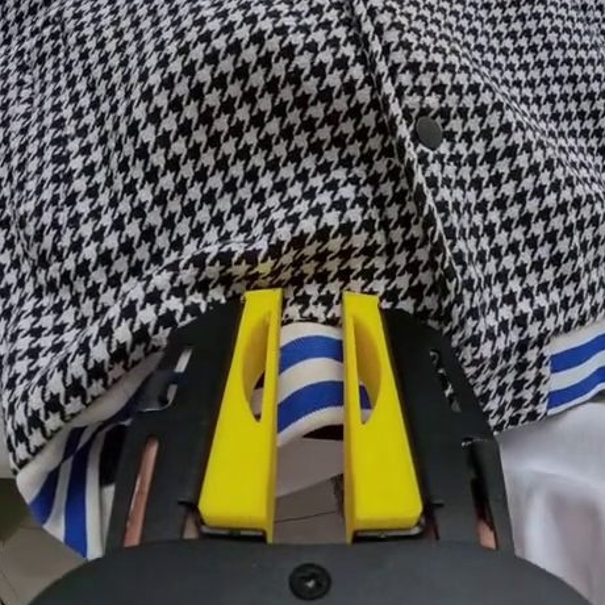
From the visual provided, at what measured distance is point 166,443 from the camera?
7.4 centimetres

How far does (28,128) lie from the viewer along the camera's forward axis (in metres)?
0.17

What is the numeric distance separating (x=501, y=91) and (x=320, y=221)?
0.436 ft

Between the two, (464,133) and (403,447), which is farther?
(464,133)

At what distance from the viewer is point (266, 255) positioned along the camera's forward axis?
158mm

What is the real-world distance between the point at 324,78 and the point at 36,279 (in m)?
0.19

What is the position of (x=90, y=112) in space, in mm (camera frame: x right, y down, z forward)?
(-120, -104, 171)

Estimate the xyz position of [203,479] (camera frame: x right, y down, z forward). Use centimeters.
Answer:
(-2.0, 3.5, 6.8)

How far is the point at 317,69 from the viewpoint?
0.16 m

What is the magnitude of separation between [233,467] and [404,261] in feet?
0.44

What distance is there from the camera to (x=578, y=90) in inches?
6.76

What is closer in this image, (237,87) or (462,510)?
(462,510)

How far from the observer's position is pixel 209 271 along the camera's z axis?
0.16 metres

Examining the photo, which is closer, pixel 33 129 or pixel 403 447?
pixel 403 447

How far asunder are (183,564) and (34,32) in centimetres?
29.6

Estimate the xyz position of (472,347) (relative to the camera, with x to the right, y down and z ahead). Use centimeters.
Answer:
(8.2, 2.2, 16.6)

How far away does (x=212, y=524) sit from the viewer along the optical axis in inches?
2.46

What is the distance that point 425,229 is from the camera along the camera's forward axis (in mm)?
169

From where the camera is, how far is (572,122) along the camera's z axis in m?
0.18

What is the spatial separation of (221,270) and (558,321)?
178 millimetres

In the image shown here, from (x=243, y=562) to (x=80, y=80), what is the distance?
24.0cm
